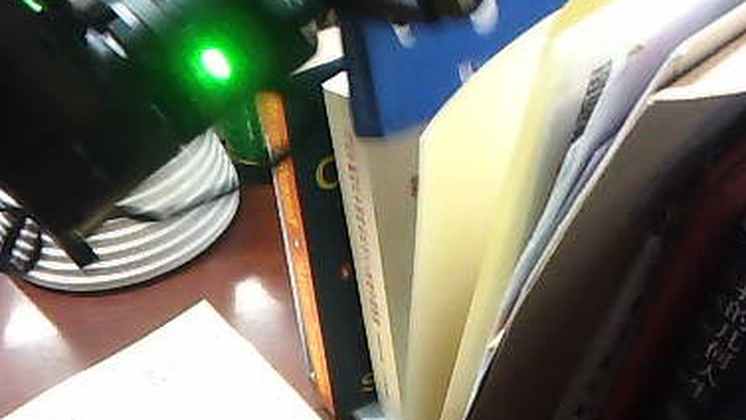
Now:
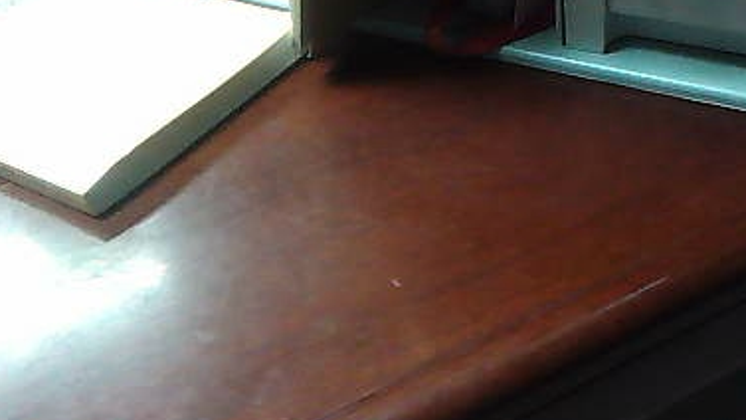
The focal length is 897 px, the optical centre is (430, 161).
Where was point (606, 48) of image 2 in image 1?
out of view
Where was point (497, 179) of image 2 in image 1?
out of view
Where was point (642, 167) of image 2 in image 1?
out of view
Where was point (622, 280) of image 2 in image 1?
out of view
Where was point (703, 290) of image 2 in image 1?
out of view
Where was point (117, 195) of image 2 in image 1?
out of view
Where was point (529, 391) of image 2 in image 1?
out of view
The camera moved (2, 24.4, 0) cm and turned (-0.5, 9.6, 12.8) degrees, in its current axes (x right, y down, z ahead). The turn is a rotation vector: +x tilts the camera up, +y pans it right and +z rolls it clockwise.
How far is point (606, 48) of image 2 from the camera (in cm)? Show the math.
Same point in image 1: out of view, so can't triangulate
Depth by eye ≈ 39.4 cm
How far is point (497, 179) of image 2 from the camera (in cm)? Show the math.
Same point in image 1: out of view, so can't triangulate
Depth by eye ≈ 34.9 cm
